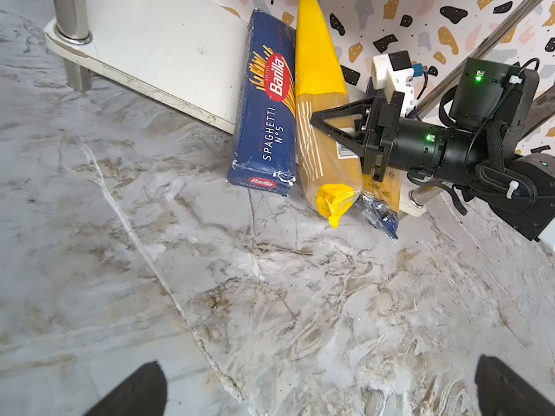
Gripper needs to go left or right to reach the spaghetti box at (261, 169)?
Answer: left
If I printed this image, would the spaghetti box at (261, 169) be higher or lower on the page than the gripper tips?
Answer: higher
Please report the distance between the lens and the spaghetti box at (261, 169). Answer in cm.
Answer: 32.9 cm
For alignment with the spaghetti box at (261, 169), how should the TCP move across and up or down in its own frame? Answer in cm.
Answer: left by 6.1 cm, then down by 3.1 cm
